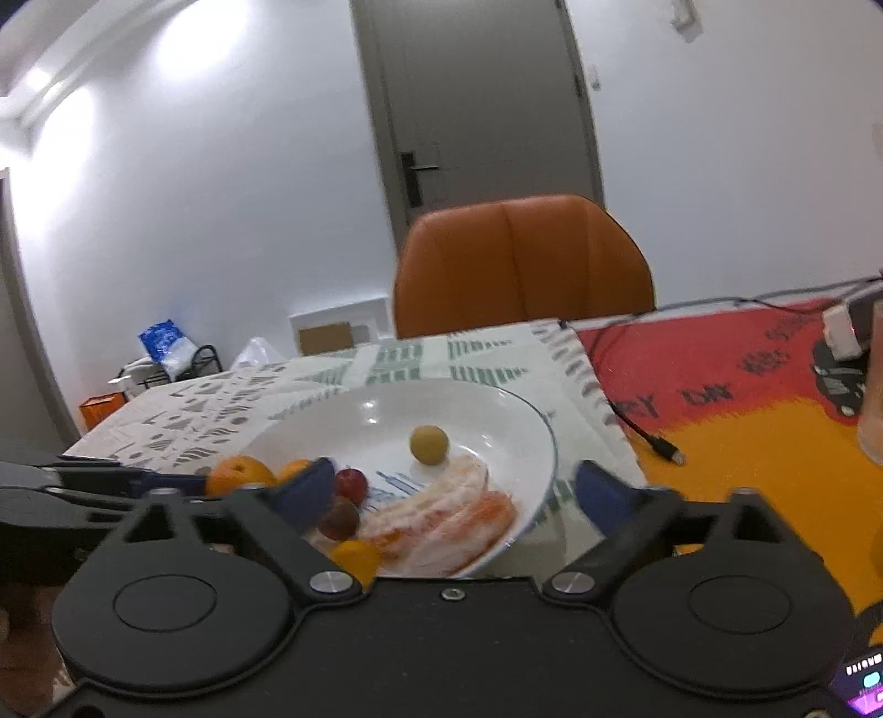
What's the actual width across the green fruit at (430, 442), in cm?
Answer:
2.5 cm
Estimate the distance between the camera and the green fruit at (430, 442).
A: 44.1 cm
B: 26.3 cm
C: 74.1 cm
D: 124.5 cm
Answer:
B: 26.3 cm
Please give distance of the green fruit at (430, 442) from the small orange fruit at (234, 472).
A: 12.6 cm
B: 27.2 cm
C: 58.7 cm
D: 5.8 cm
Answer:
A: 12.6 cm
